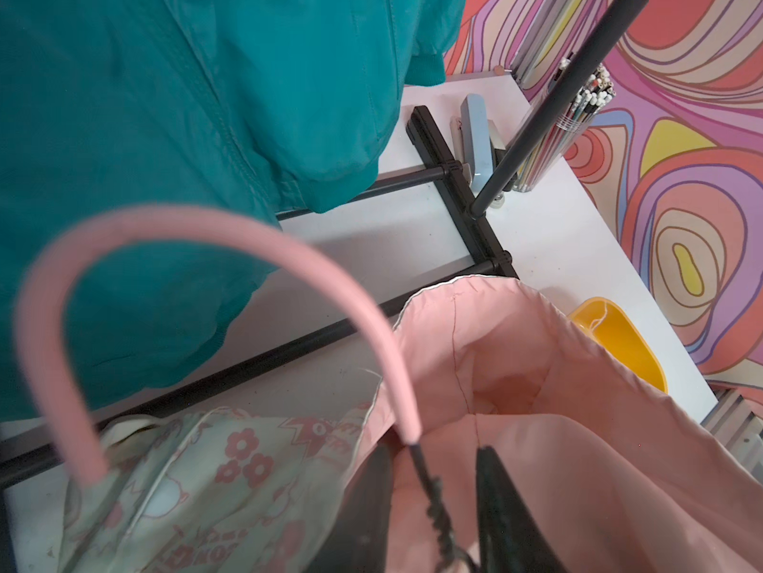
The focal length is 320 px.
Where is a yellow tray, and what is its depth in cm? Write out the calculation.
Pixel: (604, 321)
Edge pixels: (583, 303), (663, 372)
Size in the image = sqrt((663 - 583)^2 + (372 - 303)^2) = 106 px
Real size: about 14.2 cm
Depth = focal length * real size / size in the image = 320 * 14.2 / 106 = 42.9 cm
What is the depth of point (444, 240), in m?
0.49
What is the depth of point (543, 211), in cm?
57.7
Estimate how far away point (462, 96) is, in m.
0.62
